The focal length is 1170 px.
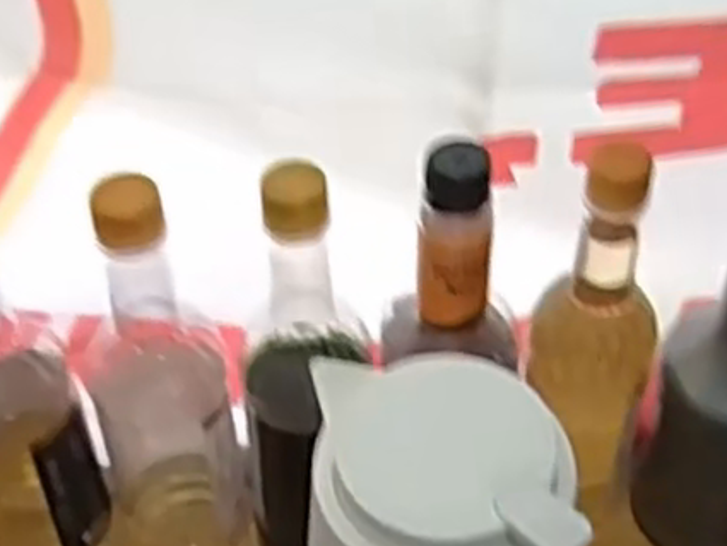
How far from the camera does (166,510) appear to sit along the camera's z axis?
2.288 feet

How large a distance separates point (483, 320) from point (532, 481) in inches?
5.98

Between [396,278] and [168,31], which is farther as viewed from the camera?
[396,278]

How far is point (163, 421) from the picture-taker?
2.226 feet

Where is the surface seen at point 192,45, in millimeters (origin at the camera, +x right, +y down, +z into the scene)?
(-70, -94, 489)

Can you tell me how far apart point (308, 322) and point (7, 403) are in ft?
0.550

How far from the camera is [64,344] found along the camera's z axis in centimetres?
61.1

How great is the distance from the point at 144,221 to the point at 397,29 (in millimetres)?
135

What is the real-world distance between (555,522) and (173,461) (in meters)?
0.327

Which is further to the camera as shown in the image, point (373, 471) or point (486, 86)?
point (486, 86)

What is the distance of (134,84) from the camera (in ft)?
1.703

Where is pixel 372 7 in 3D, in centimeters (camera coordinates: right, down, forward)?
(0.3, -10.5, 46.2)

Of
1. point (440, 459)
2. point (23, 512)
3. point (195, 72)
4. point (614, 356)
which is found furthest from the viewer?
point (23, 512)

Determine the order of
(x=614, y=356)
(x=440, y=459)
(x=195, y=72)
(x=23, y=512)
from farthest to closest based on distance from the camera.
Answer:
(x=23, y=512), (x=614, y=356), (x=195, y=72), (x=440, y=459)

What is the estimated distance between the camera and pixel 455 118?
20.78 inches

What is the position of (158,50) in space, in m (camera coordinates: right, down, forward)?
(-0.084, -0.092, 0.492)

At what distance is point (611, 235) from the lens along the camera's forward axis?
1.777 feet

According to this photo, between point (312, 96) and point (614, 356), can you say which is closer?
point (312, 96)

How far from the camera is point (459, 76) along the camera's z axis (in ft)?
1.633

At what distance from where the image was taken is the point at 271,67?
50.4 centimetres

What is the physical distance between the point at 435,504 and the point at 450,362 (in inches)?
2.55

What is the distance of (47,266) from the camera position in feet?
2.030

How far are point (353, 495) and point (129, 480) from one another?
0.907 ft
